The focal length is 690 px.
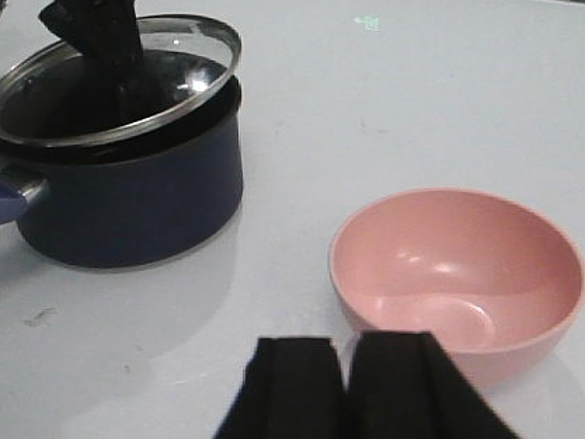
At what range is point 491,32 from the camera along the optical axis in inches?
30.07

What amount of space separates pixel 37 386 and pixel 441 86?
1.477 ft

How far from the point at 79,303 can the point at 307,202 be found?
6.88 inches

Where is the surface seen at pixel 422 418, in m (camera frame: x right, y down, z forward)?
(0.017, 0.025, 0.088)

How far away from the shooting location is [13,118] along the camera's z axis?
45.6cm

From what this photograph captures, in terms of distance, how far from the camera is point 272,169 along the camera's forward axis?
557 millimetres

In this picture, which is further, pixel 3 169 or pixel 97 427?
pixel 3 169

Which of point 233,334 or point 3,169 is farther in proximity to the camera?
point 3,169

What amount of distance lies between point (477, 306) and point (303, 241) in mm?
131

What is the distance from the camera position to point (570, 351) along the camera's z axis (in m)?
0.385

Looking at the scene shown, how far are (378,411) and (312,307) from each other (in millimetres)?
338

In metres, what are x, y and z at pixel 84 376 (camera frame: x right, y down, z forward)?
(-0.115, 0.087, 0.395)

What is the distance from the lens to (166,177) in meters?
0.428

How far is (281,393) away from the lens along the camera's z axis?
95 mm

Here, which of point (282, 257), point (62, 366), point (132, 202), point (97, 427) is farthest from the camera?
point (282, 257)

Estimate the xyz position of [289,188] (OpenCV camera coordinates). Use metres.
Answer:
(-0.002, -0.024, 0.532)

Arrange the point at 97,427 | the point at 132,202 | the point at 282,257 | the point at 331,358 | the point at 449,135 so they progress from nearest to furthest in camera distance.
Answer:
the point at 331,358 < the point at 97,427 < the point at 132,202 < the point at 282,257 < the point at 449,135

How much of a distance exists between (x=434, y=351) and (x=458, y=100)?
0.567 meters

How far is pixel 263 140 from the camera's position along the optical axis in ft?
1.945

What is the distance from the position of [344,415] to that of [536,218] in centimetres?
32.8

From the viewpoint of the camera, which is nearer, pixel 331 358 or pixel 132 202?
pixel 331 358

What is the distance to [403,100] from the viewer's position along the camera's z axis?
0.644 meters

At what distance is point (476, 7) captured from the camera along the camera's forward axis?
0.830 metres
